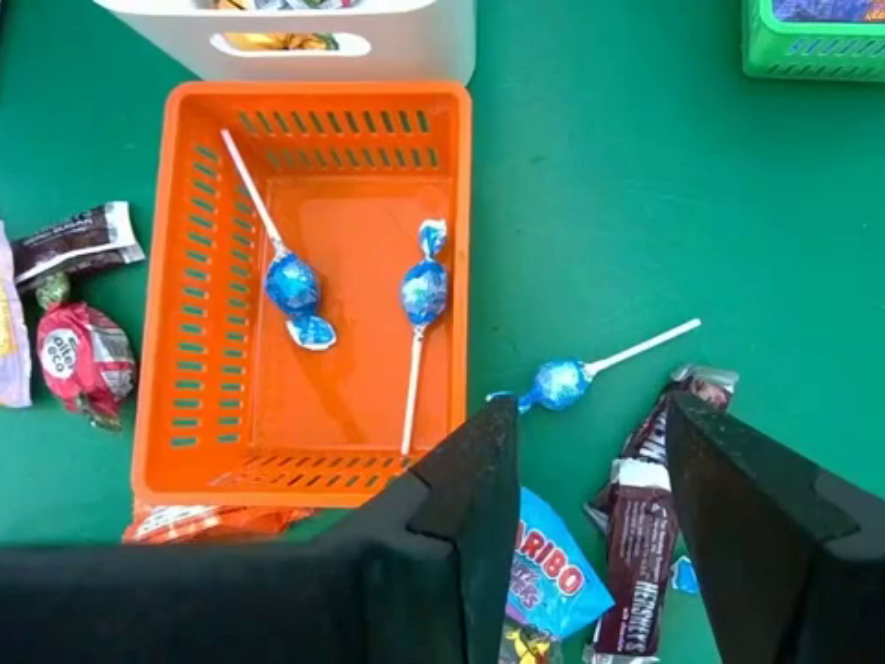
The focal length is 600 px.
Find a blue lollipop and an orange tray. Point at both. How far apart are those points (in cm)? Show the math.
Blue lollipop: pixel (565, 377), depth ~ 24.5 cm
Orange tray: pixel (270, 417), depth ~ 25.7 cm
Offset in the image plane ~ 12.7 cm
Depth offset = 25.7 - 24.5 = 1.2 cm
Distance = sqrt(offset in the image plane**2 + depth offset**2) = sqrt(12.7**2 + 1.2**2) = 12.8 cm
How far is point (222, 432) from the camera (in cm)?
24.0
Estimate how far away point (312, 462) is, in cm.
24.2
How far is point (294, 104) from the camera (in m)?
0.226
